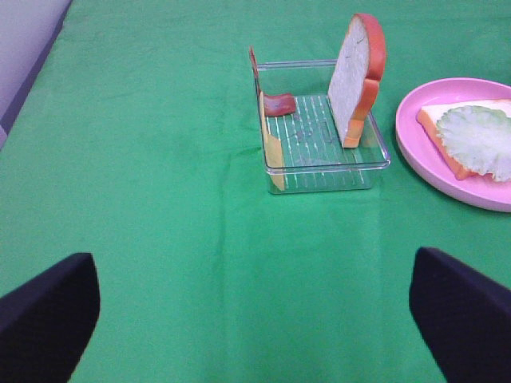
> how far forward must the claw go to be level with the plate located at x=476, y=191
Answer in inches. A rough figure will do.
12 in.
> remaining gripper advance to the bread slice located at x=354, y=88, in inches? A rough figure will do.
14 in.
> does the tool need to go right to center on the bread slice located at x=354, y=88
Yep.
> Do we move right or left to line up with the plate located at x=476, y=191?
Right.
